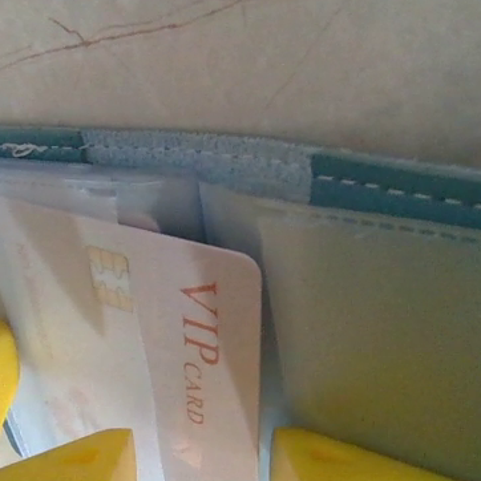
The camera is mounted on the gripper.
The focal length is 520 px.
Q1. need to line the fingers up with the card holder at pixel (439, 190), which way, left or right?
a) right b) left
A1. a) right

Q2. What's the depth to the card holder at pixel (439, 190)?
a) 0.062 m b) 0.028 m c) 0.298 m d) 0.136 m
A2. a) 0.062 m

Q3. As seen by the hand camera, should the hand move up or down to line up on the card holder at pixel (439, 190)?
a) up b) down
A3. a) up

